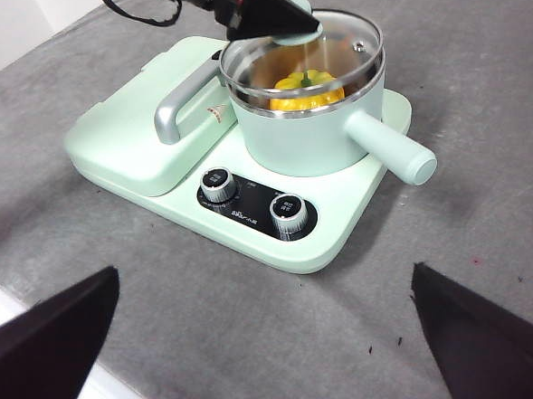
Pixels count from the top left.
Teleop check — nudging the hand 10 centimeters forward, would it still be short of the mint-green small steamer @ <309, 136>?
Yep.

How far off are the gripper fingertips from the pumpkin @ <309, 101>? Tell me briefly.
26.0 centimeters.

lateral offset of the mint-green small steamer @ <309, 136> from the gripper fingers? Tell me briefly.
4.0 centimeters right.

